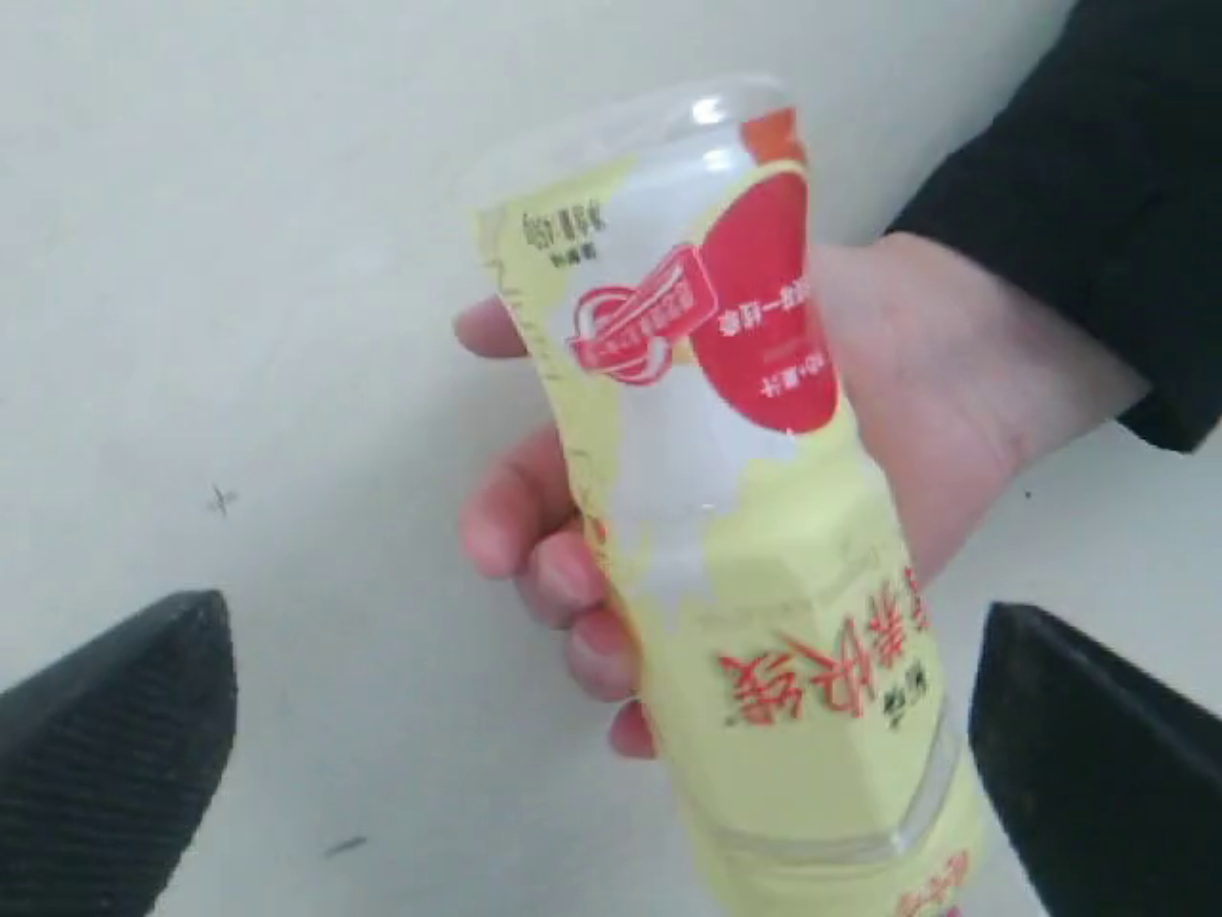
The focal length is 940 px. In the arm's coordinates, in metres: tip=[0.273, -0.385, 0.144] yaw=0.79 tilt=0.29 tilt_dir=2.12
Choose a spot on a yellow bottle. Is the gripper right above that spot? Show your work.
Yellow bottle: at (802, 652)
Where the gripper would land: (598, 578)
Error right in the picture ≈ 0.025 m
Error up in the picture ≈ -0.002 m
Picture right, in the arm's axes = (cos(yaw), sin(yaw)) = (cos(0.79), sin(0.79)) = (0.704, 0.710)
Picture up, in the arm's axes = (-sin(yaw), cos(yaw)) = (-0.710, 0.704)
Move = error right × picture right + error up × picture up = 0.025 × (0.704, 0.710) + (-0.002) × (-0.710, 0.704) = (0.019, 0.016) m
Target = tip + move = (0.273, -0.385) + (0.019, 0.016) = (0.292, -0.369) m
Distance to move = √(0.019² + 0.016²) = 0.025 m
Lined up (within 0.02 m)? 0.025 ≥ 0.02, so no
